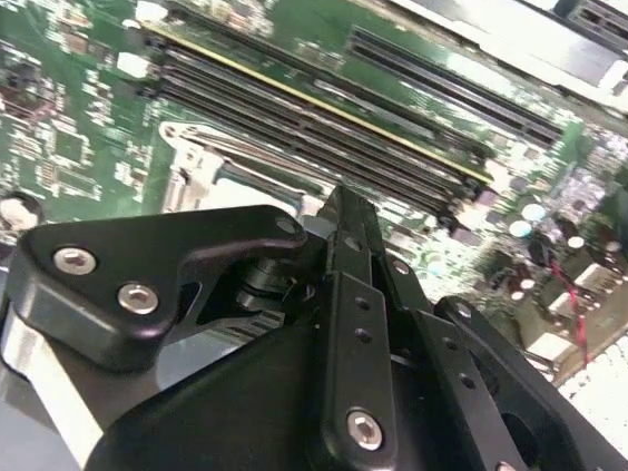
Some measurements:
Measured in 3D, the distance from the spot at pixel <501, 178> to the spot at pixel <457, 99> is 36 millimetres.
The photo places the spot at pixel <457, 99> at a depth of 169 millimetres.
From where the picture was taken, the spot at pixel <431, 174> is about 193 millimetres away.
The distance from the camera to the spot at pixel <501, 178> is 176 millimetres.
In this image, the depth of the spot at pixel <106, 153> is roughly 212 millimetres.
